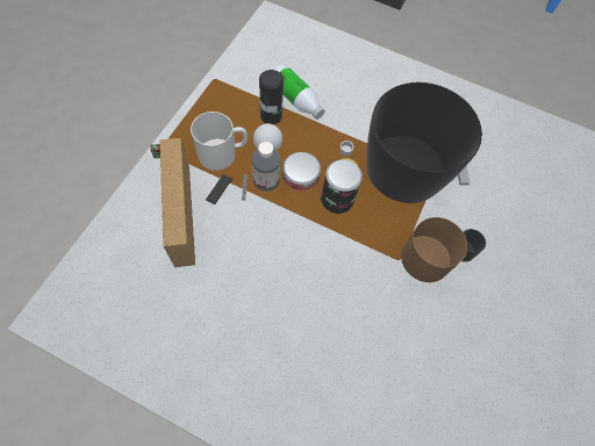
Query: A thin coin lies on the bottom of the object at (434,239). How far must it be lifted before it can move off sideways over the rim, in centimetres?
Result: 8.9cm
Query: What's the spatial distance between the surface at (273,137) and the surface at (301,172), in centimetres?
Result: 9.9cm
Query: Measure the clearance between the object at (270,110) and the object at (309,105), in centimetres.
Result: 2.6cm
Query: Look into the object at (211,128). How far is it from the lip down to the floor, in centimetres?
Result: 9.5cm
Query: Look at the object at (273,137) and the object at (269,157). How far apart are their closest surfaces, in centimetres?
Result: 2.6cm
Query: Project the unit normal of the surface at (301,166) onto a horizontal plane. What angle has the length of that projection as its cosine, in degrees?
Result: 90 degrees
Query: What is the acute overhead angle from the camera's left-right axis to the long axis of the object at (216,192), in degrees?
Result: 63 degrees
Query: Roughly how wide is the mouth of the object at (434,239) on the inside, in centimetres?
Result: 10.4cm
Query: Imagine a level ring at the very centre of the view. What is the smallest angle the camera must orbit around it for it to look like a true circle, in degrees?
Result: 25 degrees
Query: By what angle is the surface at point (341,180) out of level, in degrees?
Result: 1 degree
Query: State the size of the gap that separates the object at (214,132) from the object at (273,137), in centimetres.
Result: 1.4cm
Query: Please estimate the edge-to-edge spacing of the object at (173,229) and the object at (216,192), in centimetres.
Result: 3.1cm
